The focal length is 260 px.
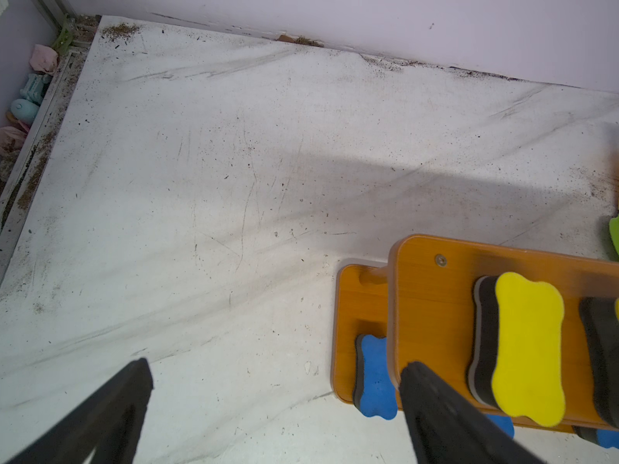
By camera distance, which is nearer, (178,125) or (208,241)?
(208,241)

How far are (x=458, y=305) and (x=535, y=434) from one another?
0.826 feet

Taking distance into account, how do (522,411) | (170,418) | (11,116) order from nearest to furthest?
1. (522,411)
2. (170,418)
3. (11,116)

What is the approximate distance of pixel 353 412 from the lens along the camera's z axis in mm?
283

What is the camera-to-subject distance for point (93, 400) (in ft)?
0.219

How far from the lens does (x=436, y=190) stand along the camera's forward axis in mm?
367

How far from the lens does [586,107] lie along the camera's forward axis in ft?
1.459

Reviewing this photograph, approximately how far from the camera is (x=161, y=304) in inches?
10.81

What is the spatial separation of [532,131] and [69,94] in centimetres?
66.5

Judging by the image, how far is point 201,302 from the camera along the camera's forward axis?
0.926ft

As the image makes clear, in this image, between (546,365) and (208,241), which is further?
(208,241)

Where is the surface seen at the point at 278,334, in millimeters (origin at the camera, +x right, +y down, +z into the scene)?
(-36, 106, 289)

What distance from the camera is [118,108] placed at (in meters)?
0.321

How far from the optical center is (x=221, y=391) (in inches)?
10.44

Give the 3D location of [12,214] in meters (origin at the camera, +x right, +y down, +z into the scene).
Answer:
(-0.370, -0.021, 0.282)

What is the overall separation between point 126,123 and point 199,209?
152 mm

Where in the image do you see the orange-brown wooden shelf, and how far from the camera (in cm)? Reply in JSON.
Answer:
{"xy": [436, 313], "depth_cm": 17.3}

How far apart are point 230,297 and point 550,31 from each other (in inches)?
20.24
